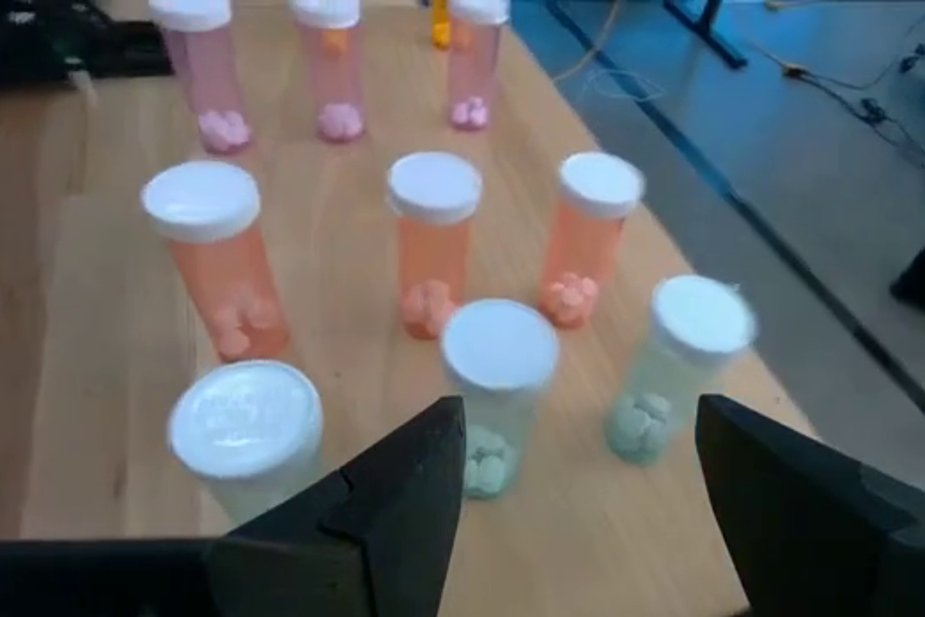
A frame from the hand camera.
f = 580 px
Input: Which direction, right or left, would a robot push the orange bottle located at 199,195 to get it to the cap located at 601,179?
A) right
B) left
Output: A
Input: Does the width of the cap located at 601,179 exceed 0.01 metres?
A) Yes
B) No
Output: A
Input: Does the orange bottle come in narrower than 0.04 metres?
A) No
B) Yes
Output: B
